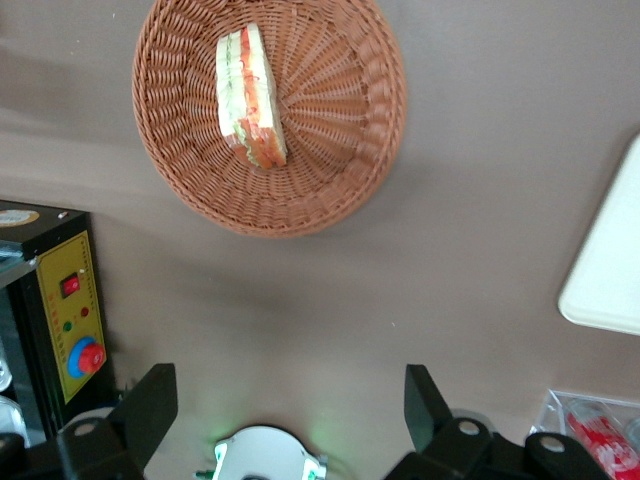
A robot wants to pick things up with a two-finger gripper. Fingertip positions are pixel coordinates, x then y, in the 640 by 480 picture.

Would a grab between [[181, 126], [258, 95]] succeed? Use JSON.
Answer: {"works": false, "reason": "slips"}

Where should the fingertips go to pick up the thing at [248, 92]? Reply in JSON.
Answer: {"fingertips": [[210, 120], [284, 95]]}

